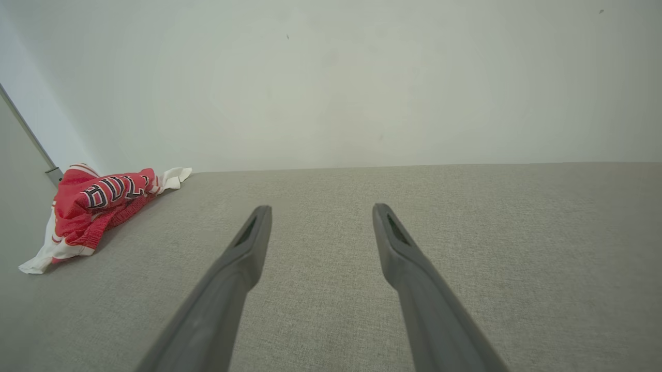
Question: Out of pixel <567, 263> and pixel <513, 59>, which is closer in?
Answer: pixel <567, 263>

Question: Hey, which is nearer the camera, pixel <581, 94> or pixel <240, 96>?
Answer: pixel <581, 94>

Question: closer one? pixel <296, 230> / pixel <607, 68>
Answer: pixel <296, 230>

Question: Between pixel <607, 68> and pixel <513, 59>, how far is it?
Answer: about 161 mm

